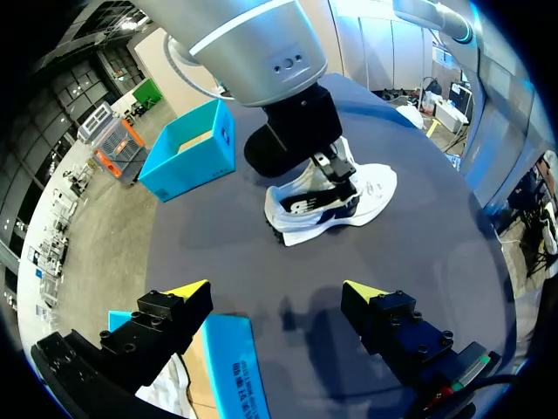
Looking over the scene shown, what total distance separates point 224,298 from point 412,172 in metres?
0.541

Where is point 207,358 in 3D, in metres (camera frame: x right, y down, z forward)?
(-0.087, 0.178, 0.163)

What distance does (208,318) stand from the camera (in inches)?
7.93

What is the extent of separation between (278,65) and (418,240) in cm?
38.2

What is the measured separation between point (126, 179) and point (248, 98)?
3367 mm

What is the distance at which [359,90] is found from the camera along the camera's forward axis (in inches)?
25.69

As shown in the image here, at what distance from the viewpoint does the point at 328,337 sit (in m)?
0.259

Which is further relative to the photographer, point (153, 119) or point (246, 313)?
point (153, 119)

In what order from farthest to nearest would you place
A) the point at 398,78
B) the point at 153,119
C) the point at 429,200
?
1. the point at 153,119
2. the point at 398,78
3. the point at 429,200

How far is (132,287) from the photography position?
1.384 m

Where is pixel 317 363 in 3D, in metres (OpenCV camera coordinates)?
(0.070, 0.258, 0.236)

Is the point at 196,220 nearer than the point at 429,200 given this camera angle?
No

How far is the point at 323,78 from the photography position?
80.7 centimetres

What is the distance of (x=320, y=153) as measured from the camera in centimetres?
20.6

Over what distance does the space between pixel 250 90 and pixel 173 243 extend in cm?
47.6

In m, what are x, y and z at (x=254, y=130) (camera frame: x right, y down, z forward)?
(-0.088, -0.315, 0.645)

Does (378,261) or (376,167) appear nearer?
(378,261)

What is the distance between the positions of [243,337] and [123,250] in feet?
7.939

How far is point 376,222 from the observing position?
34.4 centimetres

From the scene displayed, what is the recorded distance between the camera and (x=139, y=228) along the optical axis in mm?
1809

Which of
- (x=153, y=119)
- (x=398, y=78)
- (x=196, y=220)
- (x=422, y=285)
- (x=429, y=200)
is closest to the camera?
(x=422, y=285)

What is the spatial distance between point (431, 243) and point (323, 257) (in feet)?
0.786

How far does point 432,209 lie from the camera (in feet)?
1.024
